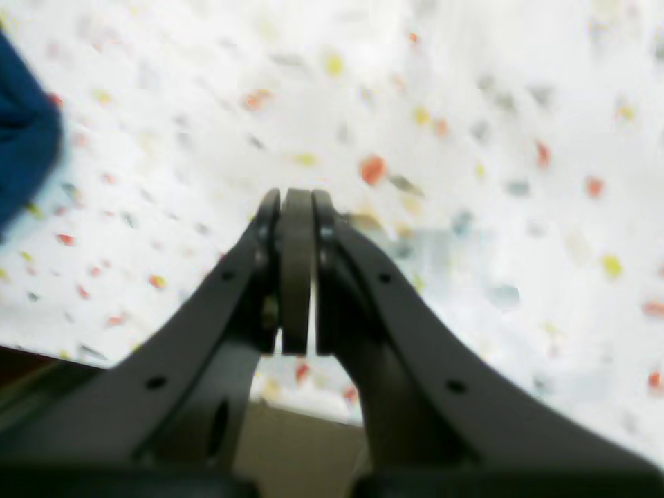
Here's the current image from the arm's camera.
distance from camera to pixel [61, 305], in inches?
The camera is 9.4 in from pixel [61, 305].
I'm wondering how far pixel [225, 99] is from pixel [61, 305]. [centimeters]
17.9 cm or so.
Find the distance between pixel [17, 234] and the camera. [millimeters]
About 234 mm.
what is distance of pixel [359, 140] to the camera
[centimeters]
That's 17.4 cm.
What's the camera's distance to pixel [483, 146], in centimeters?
16.5 cm, roughly.
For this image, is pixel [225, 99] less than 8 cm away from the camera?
nope
